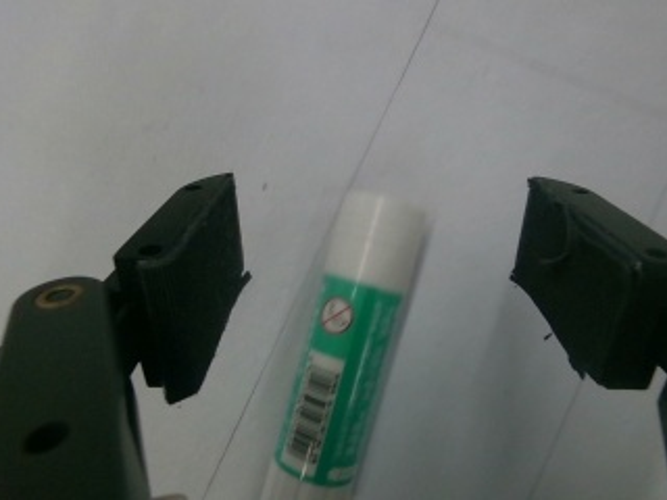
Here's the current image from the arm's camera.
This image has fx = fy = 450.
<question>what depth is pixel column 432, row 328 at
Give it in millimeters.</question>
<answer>approx. 147 mm</answer>
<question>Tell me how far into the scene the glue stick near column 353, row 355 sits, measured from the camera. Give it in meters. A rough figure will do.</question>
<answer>approx. 0.13 m</answer>
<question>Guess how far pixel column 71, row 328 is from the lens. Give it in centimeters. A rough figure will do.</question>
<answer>approx. 7 cm</answer>
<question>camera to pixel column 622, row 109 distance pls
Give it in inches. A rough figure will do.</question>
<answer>approx. 6 in</answer>
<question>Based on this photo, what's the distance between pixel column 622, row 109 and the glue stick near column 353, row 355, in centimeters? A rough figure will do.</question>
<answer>approx. 12 cm</answer>
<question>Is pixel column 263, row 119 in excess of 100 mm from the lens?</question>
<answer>yes</answer>
